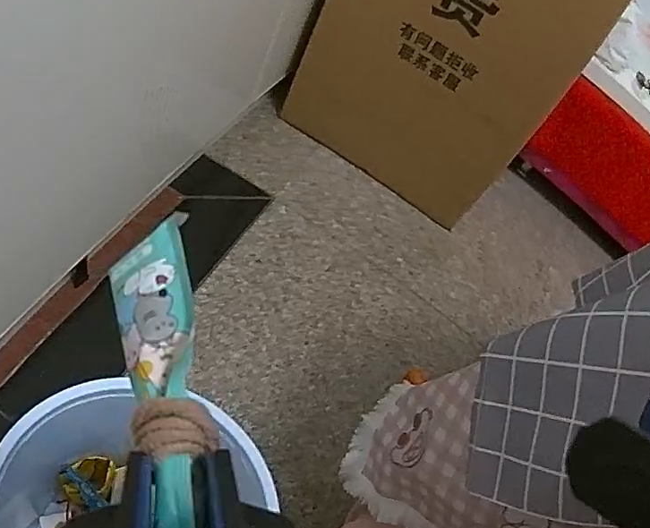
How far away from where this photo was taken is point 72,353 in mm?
695

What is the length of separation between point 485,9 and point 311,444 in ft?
2.465

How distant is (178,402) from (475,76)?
0.940 m

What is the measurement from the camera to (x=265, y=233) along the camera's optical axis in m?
0.948

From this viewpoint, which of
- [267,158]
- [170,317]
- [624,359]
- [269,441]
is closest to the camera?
[170,317]

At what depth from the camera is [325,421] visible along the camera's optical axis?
79.2cm

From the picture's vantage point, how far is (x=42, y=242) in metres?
0.560

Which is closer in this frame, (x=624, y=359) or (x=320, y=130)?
(x=624, y=359)

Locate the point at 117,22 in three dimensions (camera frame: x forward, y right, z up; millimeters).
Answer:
(446, -174, 226)

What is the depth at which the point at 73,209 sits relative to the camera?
0.588 meters

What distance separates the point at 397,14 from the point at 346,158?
0.345 m

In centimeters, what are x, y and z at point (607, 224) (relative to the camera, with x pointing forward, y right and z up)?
(136.5, 78.1, 12.6)

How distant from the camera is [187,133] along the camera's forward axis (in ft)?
2.639

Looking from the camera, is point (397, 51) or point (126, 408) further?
point (397, 51)

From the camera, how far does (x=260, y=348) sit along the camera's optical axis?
2.673ft

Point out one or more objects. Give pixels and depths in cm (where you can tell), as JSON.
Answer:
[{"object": "red box", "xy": [618, 172], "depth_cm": 125.9}, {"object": "pale blue trash bin", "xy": [27, 494]}, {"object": "pink blanket", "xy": [480, 509], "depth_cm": 43.7}, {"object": "long teal snack wrapper", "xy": [157, 315], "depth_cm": 15.0}, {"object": "tall cardboard box", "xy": [483, 38], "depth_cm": 87.7}]

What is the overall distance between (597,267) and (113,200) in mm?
1227

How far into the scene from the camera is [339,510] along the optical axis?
2.370 ft
